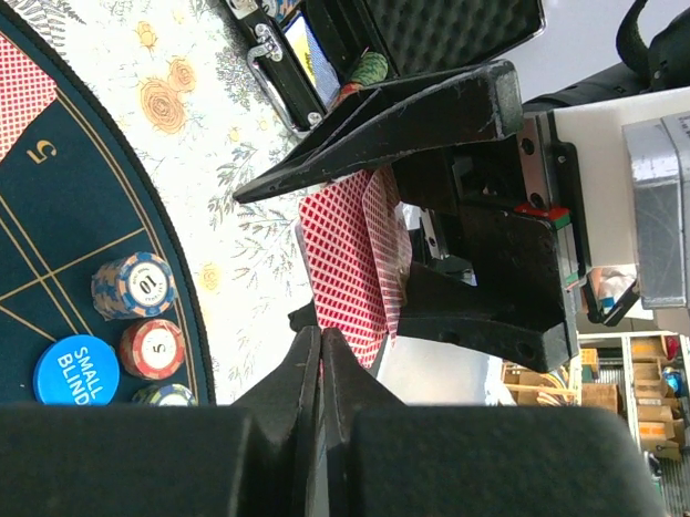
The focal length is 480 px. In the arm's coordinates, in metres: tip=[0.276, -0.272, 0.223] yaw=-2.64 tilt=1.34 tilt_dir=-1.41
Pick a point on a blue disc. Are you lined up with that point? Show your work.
Blue disc: at (78, 364)
Where the gripper would land if lowered straight down: (23, 363)
Offset right in the picture ≈ 0.028 m
Offset up in the picture ≈ 0.001 m
Picture right, in the arm's axes = (cos(yaw), sin(yaw)) = (cos(-2.64), sin(-2.64)) = (-0.877, -0.481)
Picture up, in the arm's axes = (-sin(yaw), cos(yaw)) = (0.481, -0.877)
Move = offset right × picture right + offset up × picture up = 0.028 × (-0.877, -0.481) + 0.001 × (0.481, -0.877) = (-0.024, -0.014) m
Goal = tip + move = (0.276, -0.272) + (-0.024, -0.014) = (0.252, -0.286) m
Length of the move = √((-0.024)² + (-0.014)²) = 0.028 m
Lined up (within 0.02 m)? 0.028 ≥ 0.02, so no
